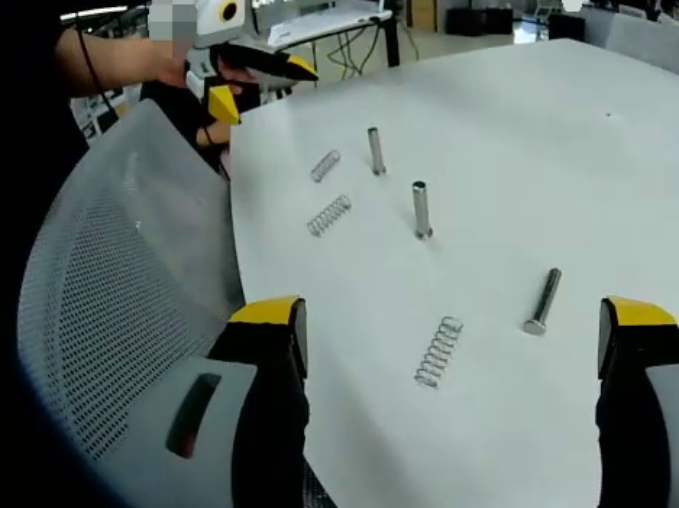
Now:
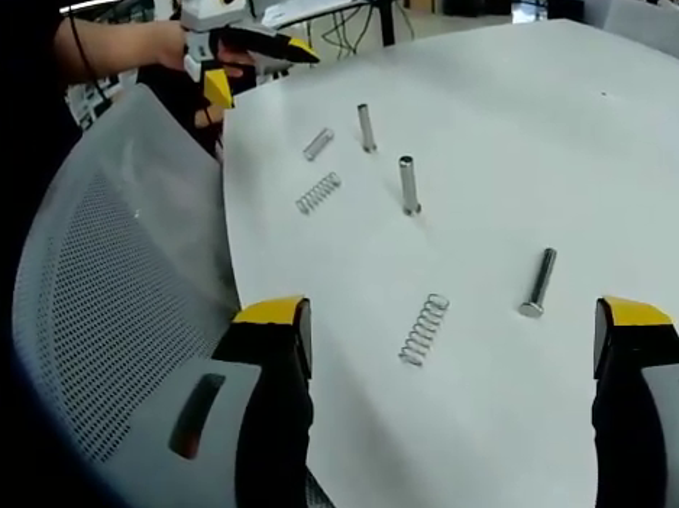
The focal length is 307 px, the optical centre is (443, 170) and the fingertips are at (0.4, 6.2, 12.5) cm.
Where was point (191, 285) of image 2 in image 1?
[197, 298]
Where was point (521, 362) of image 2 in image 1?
[527, 379]
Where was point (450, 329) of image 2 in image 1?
[463, 350]
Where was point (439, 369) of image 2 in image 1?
[453, 390]
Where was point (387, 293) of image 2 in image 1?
[400, 315]
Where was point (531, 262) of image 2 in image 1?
[536, 282]
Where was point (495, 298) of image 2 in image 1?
[501, 316]
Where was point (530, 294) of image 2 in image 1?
[534, 312]
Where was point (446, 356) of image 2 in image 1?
[459, 377]
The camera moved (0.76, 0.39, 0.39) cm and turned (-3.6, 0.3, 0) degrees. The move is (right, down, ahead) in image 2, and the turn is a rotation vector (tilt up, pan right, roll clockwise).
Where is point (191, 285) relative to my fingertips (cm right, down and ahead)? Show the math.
Same point in image 1: (197, 298)
Lens distortion: too large to triangulate
Estimated depth ≈ 18.5 cm
Right of the camera ≈ -21.8 cm
Down from the camera ≈ 10.0 cm
From the fingertips = (right, down, depth) - fingertips = (-21.8, 10.0, 18.5) - (0.4, 6.2, 12.5) = (-22.2, 3.8, 6.0) cm
Would closing now pinch that exact spot? no
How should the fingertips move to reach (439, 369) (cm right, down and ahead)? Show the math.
Same point in image 1: (453, 390)
Lens distortion: too large to triangulate
Estimated depth ≈ 16.7 cm
Right of the camera ≈ -0.3 cm
Down from the camera ≈ 12.8 cm
From the fingertips = (right, down, depth) - fingertips = (-0.3, 12.8, 16.7) - (0.4, 6.2, 12.5) = (-0.7, 6.6, 4.2) cm
Would closing now pinch that exact spot? no
